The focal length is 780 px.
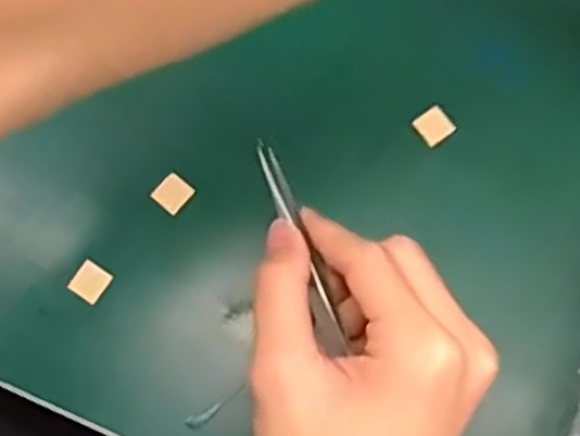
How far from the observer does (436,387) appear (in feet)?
0.872

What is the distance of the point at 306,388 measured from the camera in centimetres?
28.1

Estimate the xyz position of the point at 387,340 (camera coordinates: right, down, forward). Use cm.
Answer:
(3.4, 4.3, 27.5)

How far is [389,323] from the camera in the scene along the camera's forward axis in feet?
0.903

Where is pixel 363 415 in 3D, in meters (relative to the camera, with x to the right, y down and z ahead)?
(0.026, 0.069, 0.273)

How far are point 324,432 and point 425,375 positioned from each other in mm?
43

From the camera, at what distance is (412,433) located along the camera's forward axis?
26.8 centimetres

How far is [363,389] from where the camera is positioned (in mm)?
274

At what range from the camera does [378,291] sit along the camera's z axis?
0.280 m

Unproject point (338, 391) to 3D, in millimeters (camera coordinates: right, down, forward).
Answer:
(17, 62, 279)

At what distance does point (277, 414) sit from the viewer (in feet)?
0.930

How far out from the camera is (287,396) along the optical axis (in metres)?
0.282

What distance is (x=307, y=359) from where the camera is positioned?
28.3cm
